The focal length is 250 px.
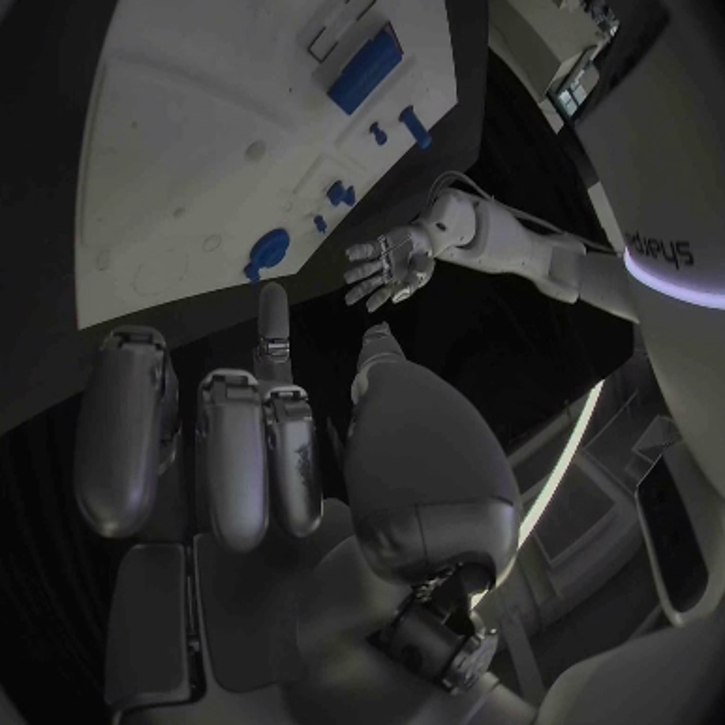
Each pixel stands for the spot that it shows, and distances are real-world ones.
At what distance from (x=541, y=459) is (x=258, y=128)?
3.02 meters

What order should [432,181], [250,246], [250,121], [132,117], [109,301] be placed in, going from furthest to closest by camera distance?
1. [432,181]
2. [250,246]
3. [109,301]
4. [250,121]
5. [132,117]

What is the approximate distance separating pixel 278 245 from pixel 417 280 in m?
0.21

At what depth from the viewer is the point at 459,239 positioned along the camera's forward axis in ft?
1.34

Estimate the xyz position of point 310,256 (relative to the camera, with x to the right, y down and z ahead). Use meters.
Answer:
(-0.098, -0.167, 0.470)

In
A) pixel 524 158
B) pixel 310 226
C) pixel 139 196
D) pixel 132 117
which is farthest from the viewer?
pixel 524 158

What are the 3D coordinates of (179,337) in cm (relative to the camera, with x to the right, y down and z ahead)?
(-30.0, -3.3, 34.4)

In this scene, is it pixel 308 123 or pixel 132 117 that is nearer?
pixel 132 117

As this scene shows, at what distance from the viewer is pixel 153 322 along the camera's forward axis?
0.25m

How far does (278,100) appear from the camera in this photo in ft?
0.48

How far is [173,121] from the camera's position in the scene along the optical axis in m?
0.09

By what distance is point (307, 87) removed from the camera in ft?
0.49

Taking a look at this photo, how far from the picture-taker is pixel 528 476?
228.7 cm

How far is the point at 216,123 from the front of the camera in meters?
0.12

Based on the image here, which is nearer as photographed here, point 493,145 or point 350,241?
point 350,241

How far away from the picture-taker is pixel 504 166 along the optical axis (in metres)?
1.09

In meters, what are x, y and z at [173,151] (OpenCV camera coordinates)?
(-0.114, -0.108, 0.107)

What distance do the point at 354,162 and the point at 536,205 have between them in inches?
51.84

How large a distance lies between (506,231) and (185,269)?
0.53 metres

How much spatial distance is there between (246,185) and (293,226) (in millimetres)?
139

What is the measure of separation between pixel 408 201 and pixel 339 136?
38.9cm

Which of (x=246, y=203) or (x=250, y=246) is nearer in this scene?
(x=246, y=203)

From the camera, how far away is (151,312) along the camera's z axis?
237 mm
